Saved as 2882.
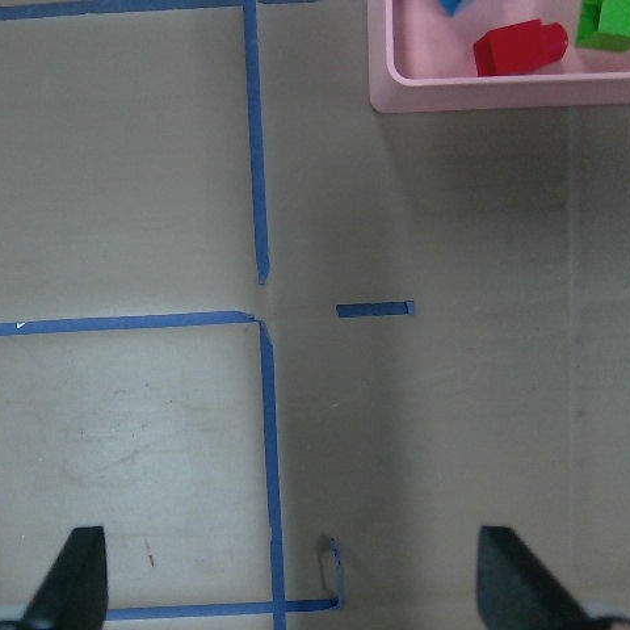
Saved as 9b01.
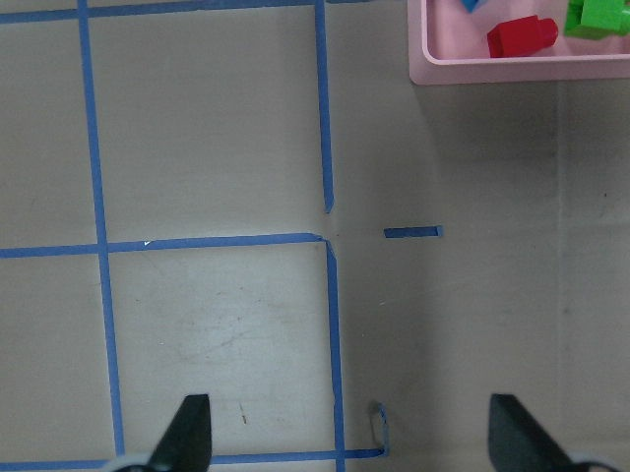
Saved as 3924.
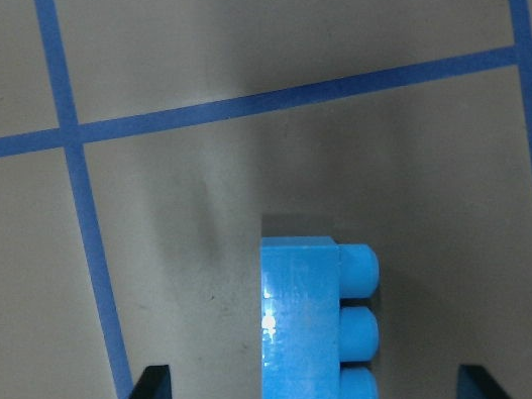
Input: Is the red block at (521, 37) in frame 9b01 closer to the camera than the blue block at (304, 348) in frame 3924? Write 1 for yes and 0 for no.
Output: 0
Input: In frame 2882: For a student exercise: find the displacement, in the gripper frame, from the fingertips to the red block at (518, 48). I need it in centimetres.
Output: 18.0 to the right / 21.8 up / 29.3 forward
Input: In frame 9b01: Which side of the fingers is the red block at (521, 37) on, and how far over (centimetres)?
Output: 18.1 to the right
